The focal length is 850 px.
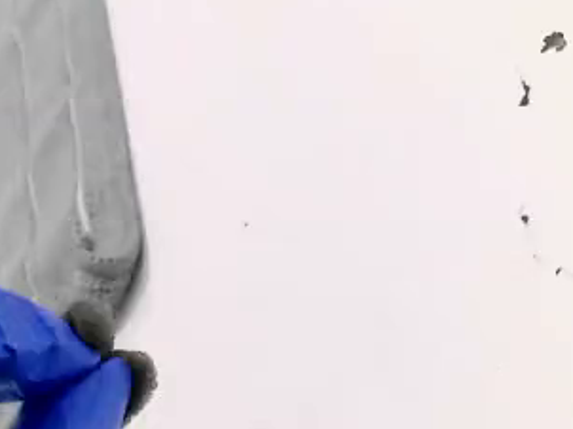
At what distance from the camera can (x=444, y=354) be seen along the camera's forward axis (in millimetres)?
136

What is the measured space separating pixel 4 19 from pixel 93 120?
11.6 centimetres

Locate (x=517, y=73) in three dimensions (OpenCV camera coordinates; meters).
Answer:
(0.037, -0.023, 0.149)

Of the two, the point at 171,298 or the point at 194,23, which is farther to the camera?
the point at 194,23

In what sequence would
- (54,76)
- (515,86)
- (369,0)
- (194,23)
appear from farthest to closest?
(54,76)
(194,23)
(369,0)
(515,86)

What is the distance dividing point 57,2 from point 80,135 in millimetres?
76

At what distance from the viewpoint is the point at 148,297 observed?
7.74 inches

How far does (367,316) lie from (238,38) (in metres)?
0.090

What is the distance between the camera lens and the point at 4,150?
11.45 inches

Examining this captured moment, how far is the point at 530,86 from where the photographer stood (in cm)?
14.6

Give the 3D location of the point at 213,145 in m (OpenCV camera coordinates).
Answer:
(-0.017, -0.016, 0.202)

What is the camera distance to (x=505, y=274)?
13.5 centimetres

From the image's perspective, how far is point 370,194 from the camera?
16.1 centimetres

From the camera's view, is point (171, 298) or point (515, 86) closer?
point (515, 86)

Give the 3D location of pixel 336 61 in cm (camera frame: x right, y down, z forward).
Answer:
(1.0, -3.1, 18.2)

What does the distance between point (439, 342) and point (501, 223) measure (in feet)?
0.069

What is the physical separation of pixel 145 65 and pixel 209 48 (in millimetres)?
29

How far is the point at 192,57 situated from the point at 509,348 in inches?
4.92

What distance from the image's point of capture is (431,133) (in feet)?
0.513

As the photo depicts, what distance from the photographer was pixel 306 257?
0.166 meters

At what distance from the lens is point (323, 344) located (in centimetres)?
15.4

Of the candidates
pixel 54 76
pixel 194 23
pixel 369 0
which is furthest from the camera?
pixel 54 76

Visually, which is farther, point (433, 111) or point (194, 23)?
point (194, 23)
